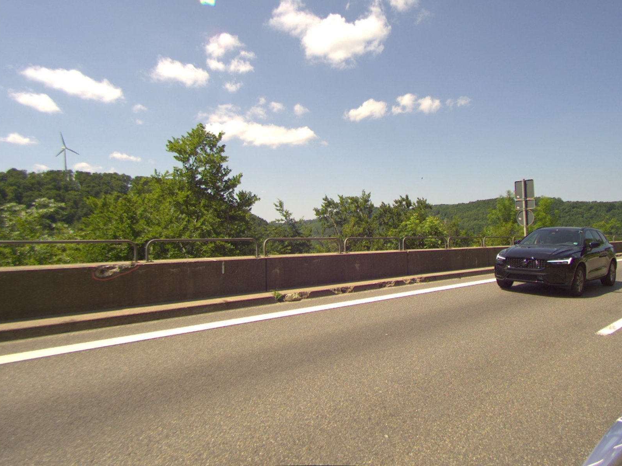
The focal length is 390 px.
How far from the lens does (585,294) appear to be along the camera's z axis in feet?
28.9

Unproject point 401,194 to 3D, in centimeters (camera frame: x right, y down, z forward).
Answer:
(524, -216, 2219)

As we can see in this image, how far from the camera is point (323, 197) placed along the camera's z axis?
21.5 m

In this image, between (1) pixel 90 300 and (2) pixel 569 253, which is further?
(2) pixel 569 253

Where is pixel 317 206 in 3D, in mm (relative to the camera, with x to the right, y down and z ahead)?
(394, -1511, 23037)

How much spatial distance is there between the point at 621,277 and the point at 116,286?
1408 centimetres

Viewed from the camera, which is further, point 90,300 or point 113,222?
point 113,222

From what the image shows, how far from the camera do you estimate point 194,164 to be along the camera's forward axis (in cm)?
1440

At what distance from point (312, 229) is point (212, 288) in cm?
1071

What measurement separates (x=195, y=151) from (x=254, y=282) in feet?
24.8

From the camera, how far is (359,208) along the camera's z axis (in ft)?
72.9

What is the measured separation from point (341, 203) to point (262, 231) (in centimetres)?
569

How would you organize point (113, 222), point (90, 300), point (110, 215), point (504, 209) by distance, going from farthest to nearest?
1. point (504, 209)
2. point (110, 215)
3. point (113, 222)
4. point (90, 300)

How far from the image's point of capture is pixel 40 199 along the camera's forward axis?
1709 cm

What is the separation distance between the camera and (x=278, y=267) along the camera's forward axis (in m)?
8.56

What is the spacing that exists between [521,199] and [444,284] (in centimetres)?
1017

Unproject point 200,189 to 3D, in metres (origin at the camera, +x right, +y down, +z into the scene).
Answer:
(-4.28, -1.64, 15.08)

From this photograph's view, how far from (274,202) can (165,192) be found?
467 centimetres

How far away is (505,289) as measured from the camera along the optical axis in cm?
968

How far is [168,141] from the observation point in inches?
555

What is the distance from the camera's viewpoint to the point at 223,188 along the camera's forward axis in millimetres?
14985

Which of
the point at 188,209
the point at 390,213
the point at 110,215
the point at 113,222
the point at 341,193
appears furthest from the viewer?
the point at 341,193

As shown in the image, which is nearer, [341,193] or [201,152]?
[201,152]
